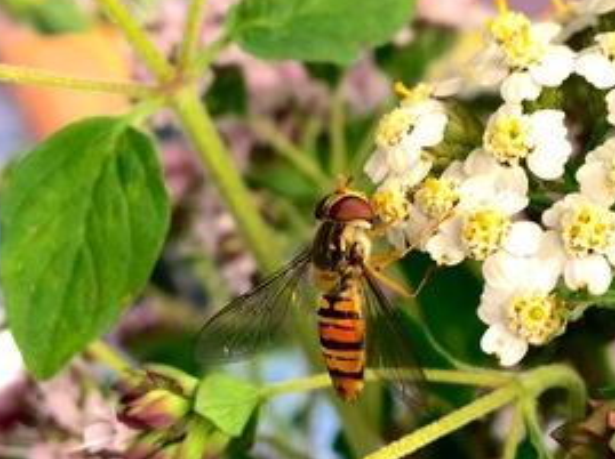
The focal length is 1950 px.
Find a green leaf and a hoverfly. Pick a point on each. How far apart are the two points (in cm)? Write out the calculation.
Green leaf: at (78, 238), depth ≈ 11.0 cm
Hoverfly: at (334, 307), depth ≈ 10.5 cm
Difference in the image plane ≈ 1.5 cm
Depth difference = 11.0 - 10.5 = 0.5 cm
Straight-line distance = sqrt(difference in the image plane^2 + depth difference^2) = sqrt(1.5^2 + 0.5^2) = 1.6 cm
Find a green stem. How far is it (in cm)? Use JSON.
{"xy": [398, 453], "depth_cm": 9.8}
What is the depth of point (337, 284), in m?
0.108
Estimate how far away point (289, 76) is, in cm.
13.7
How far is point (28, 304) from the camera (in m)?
0.108
